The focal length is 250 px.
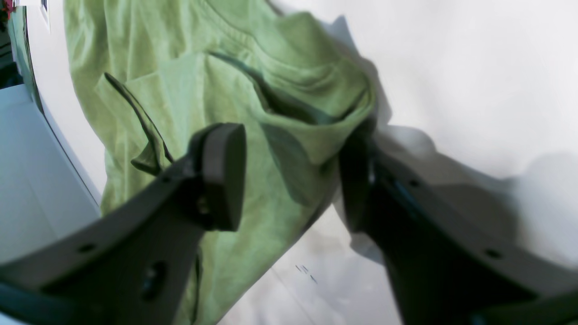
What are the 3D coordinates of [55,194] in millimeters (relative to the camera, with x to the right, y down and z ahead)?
(-664, 89, 692)

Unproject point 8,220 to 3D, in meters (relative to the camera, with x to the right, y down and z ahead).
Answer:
(-0.713, 0.145, 0.612)

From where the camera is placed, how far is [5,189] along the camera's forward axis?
2.065ft

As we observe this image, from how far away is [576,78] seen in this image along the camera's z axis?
62mm

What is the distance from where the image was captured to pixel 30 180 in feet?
2.198

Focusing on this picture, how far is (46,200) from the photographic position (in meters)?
0.674

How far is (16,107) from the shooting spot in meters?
0.708

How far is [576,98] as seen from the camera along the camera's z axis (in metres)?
0.063

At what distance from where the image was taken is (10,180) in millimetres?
643

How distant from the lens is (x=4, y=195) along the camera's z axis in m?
0.625

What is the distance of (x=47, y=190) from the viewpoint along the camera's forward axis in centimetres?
68.4
